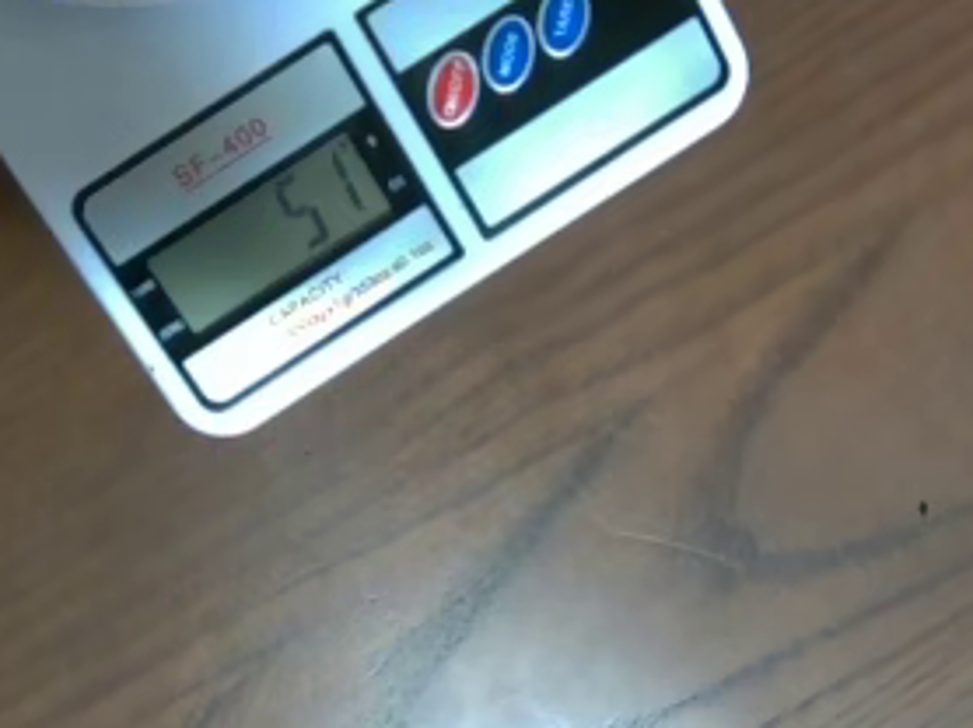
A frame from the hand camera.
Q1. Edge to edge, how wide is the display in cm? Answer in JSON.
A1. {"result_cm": 1.9}

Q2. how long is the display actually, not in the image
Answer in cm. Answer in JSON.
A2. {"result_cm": 5.1}

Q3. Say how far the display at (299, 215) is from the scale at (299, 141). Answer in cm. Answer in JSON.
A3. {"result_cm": 1.5}

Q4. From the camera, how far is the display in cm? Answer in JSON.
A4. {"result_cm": 24.9}

